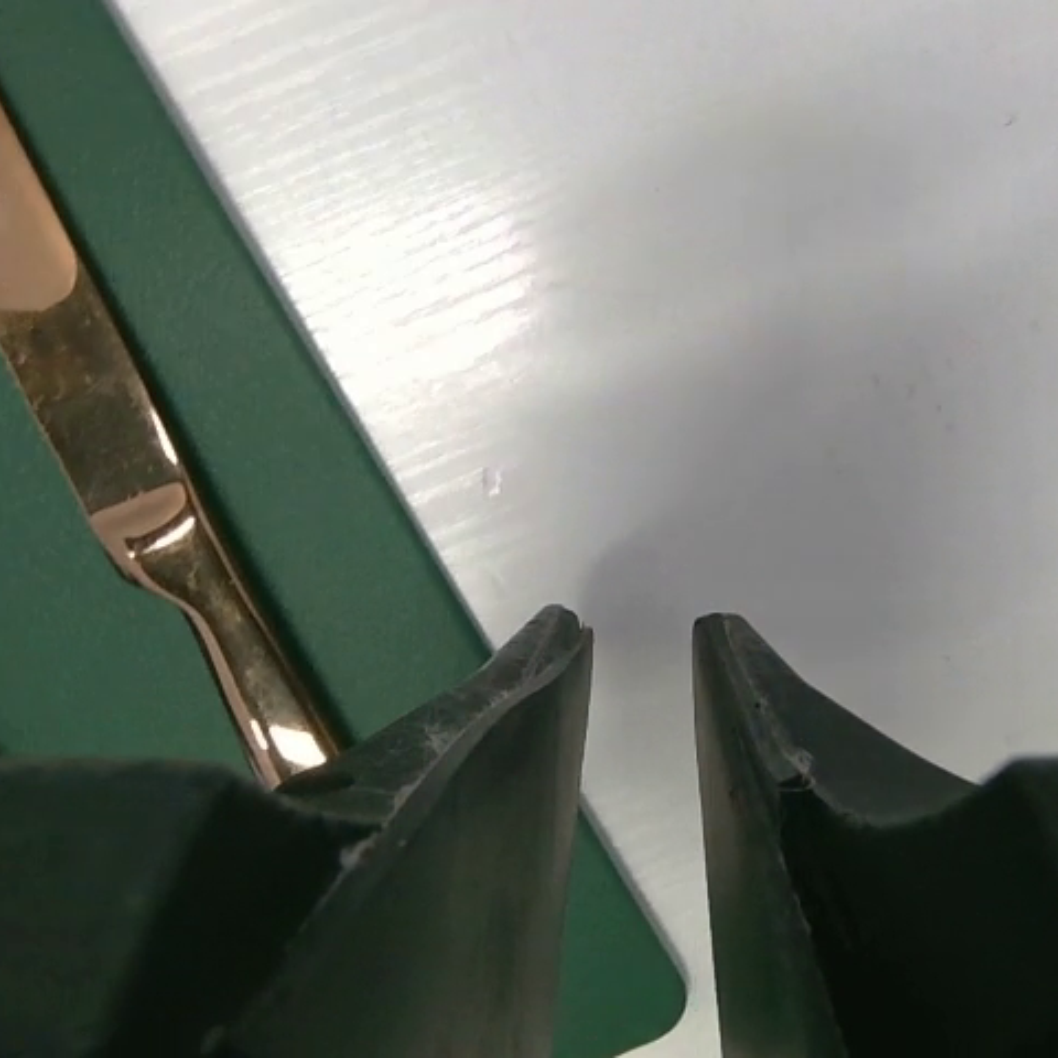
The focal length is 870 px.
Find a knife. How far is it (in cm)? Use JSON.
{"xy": [34, 292], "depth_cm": 14.0}
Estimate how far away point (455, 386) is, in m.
0.152
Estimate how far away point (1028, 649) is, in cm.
17.1
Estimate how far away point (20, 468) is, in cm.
14.9
